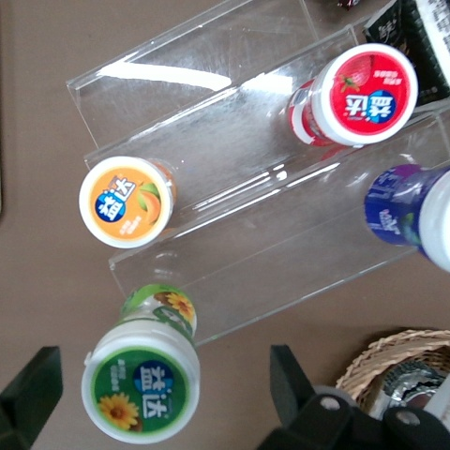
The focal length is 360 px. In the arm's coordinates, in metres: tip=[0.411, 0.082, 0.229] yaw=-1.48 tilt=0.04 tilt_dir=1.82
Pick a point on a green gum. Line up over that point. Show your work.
Green gum: at (142, 386)
Going straight down, the gripper lands at: (171, 338)
Error right in the picture ~ -0.013 m
Error up in the picture ~ -0.021 m
Picture right, in the arm's axes = (cos(yaw), sin(yaw)) = (cos(-1.48), sin(-1.48)) = (0.091, -0.996)
Picture up, in the arm's axes = (-sin(yaw), cos(yaw)) = (0.996, 0.091)
Move = error right * picture right + error up * picture up = -0.013 * (0.091, -0.996) + (-0.021) * (0.996, 0.091) = (-0.022, 0.011) m
New position = tip + move = (0.411, 0.082) + (-0.022, 0.011) = (0.389, 0.093) m
Distance to move = sqrt((-0.022)**2 + 0.011**2) = 0.025 m
Lined up before the move (within 0.02 m)? 0.025 >= 0.02, so no
